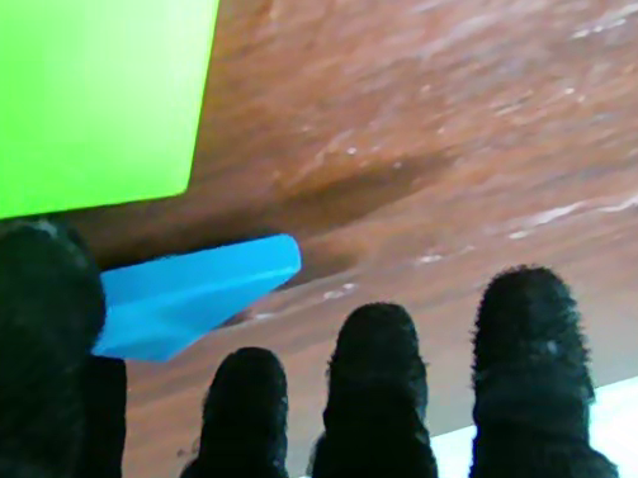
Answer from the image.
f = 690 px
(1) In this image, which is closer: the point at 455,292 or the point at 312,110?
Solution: point at 312,110
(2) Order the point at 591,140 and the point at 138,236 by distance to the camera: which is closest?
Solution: point at 138,236
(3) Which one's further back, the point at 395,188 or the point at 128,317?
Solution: point at 395,188
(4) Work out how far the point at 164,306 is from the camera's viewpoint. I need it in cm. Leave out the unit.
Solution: 13.2
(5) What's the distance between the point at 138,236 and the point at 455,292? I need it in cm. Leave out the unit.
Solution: 11.8
